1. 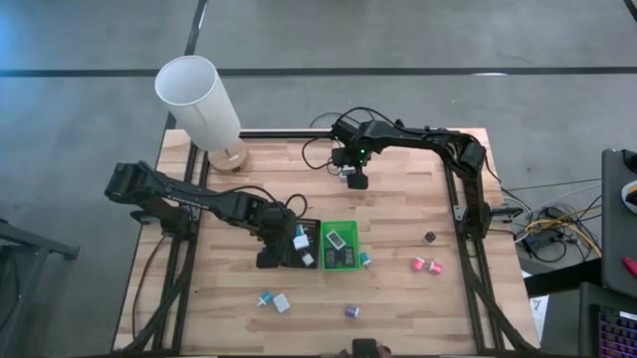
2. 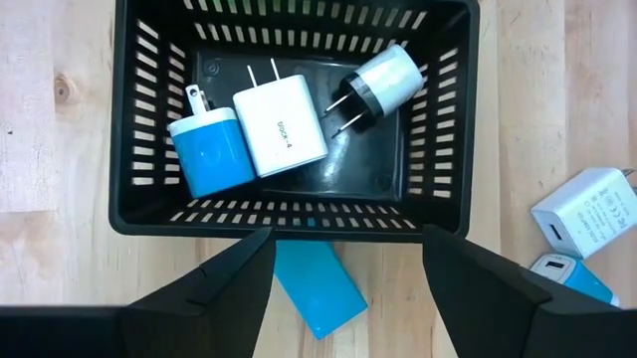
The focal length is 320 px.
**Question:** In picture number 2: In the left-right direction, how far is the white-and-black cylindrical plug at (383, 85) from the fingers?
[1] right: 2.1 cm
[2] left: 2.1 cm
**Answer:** 1

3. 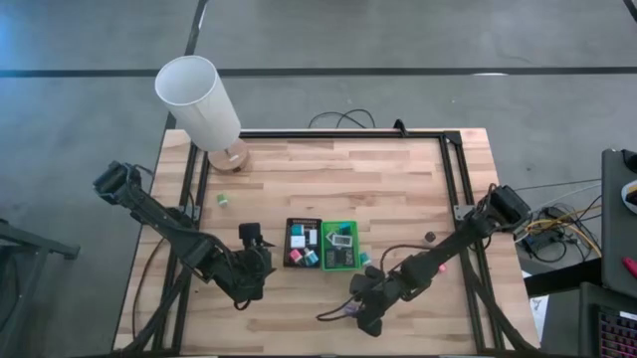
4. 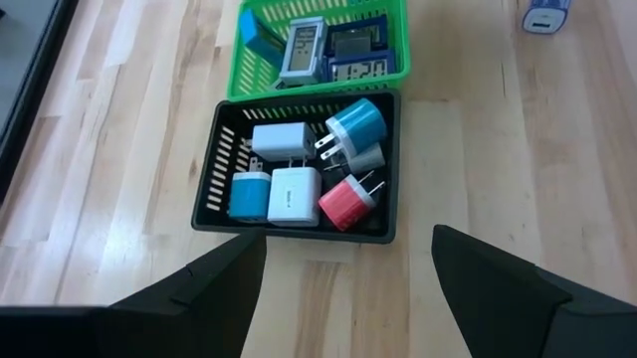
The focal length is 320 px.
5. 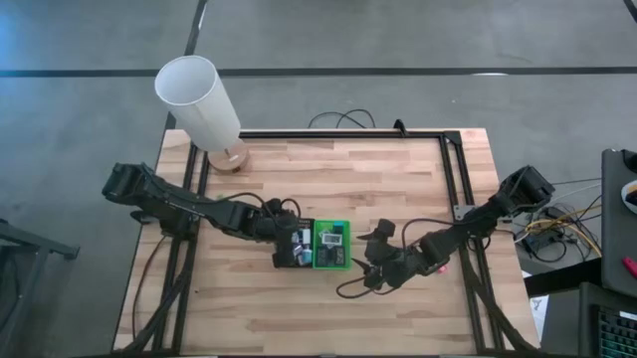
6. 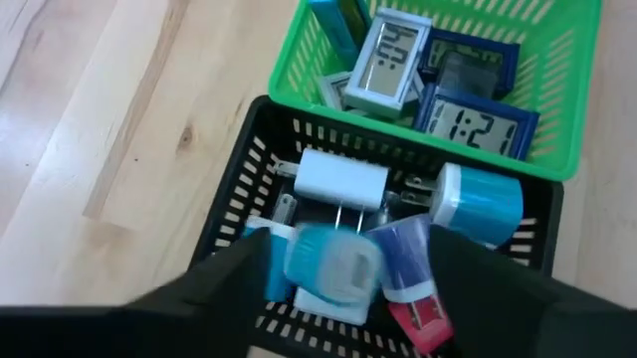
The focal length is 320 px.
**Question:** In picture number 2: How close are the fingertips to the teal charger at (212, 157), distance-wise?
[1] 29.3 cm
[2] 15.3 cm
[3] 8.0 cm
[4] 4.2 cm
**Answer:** 3

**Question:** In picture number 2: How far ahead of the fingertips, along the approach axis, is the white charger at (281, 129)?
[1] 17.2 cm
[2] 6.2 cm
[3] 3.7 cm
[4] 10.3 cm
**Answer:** 2

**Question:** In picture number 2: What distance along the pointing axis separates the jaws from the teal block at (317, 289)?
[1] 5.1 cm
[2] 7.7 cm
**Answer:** 1

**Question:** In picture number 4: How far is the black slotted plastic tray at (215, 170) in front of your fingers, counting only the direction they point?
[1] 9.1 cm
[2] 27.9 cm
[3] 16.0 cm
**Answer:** 3

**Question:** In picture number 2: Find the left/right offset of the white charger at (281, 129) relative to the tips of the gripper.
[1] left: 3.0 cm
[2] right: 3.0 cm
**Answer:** 1

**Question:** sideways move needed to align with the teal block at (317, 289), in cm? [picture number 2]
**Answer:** left: 1.2 cm

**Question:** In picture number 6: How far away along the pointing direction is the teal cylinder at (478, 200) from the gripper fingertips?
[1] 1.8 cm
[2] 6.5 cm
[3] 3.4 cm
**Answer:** 3

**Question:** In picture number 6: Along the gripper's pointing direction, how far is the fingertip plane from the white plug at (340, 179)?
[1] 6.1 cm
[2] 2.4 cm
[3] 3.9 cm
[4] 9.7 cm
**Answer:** 1

